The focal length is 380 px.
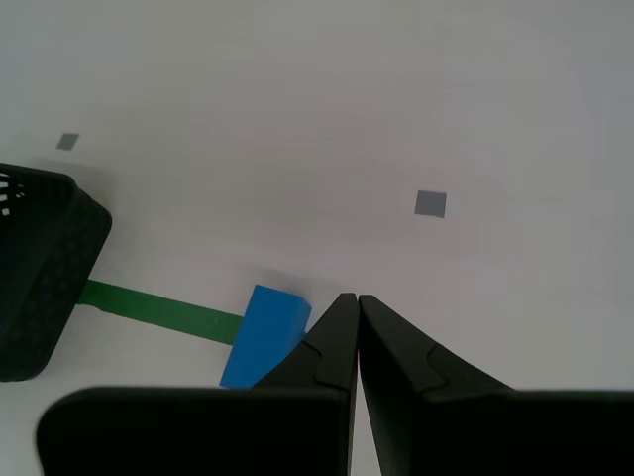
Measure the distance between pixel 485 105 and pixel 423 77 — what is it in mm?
71

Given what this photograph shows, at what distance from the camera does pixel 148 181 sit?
0.407 m

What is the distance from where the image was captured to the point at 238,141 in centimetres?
40.8

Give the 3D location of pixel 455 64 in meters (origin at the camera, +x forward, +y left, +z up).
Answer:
(0.401, -0.138, 0.184)

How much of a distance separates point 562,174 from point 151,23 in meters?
0.526

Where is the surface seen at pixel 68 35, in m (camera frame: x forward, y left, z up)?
(0.527, 0.353, 0.285)

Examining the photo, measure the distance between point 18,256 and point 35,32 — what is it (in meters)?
0.358

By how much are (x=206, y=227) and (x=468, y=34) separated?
34.6cm

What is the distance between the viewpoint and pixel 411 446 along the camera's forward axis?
0.061 meters

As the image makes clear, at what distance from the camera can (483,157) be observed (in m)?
0.355

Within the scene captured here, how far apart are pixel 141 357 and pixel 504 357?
11.77 inches

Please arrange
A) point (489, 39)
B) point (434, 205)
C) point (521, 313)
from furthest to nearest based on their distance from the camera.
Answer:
point (489, 39) → point (434, 205) → point (521, 313)

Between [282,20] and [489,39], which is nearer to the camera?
[489,39]

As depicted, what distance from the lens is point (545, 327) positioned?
29.2 centimetres

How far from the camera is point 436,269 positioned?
32.2 centimetres

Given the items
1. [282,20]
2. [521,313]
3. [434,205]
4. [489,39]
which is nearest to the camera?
[521,313]

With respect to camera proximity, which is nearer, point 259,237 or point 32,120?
point 259,237

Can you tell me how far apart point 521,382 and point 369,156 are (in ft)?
0.760

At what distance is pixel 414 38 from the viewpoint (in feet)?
1.390

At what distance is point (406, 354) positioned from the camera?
6.9 cm

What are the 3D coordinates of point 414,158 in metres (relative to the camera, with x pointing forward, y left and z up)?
(0.366, -0.087, 0.078)

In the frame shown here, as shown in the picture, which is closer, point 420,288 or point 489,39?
point 420,288

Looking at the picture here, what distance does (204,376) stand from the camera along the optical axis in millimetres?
317
